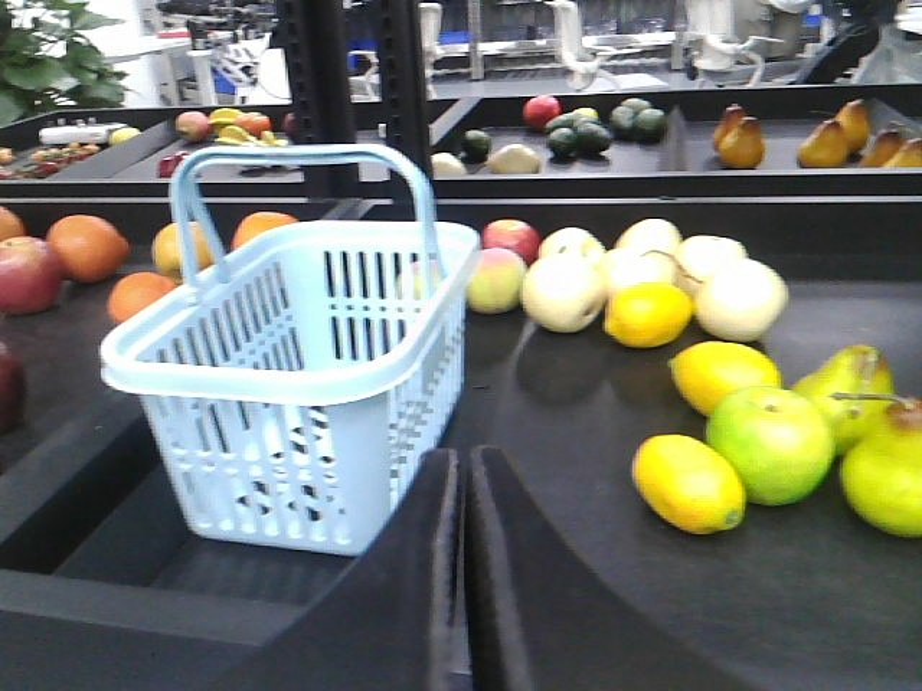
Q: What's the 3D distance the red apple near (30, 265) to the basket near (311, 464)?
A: They're about 62.9 centimetres apart.
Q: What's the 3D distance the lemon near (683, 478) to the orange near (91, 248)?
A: They're about 81.8 centimetres apart.
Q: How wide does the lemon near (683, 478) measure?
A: Close to 7.8 centimetres.
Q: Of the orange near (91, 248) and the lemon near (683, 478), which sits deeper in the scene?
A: It would be the orange.
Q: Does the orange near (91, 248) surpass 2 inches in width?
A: Yes.
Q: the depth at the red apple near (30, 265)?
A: It's 87.0 centimetres away.
